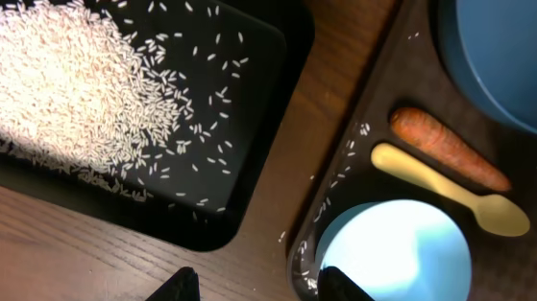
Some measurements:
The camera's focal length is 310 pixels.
remaining TCP advance to the pale yellow spoon at (501, 219), in cm? Leave out the unit.
=> 16
Does the black tray at (274, 23) lie left or right of the jaws?
=> right
Tool tip moves 9 cm along its heading. Still short of the black tray at (274, 23) afterwards?
=> yep
Looking through the gripper camera, what's the vertical distance between the gripper's aim line and the black tray at (274, 23), in cm?
=> 7 up
